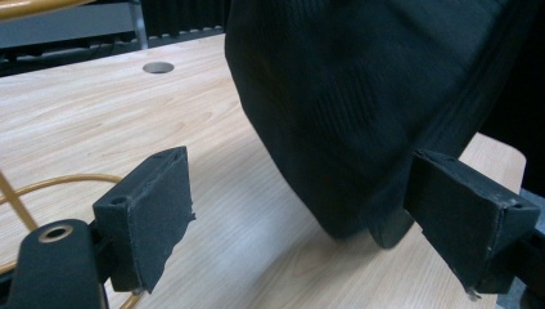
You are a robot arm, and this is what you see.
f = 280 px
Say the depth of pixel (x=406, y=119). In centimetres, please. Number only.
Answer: 12.9
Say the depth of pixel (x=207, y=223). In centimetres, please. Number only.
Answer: 24.4
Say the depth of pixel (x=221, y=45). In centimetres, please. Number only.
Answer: 58.6
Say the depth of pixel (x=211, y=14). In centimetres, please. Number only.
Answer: 256.8
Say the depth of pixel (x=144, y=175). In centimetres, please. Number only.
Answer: 7.9
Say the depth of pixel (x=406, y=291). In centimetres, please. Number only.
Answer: 21.4
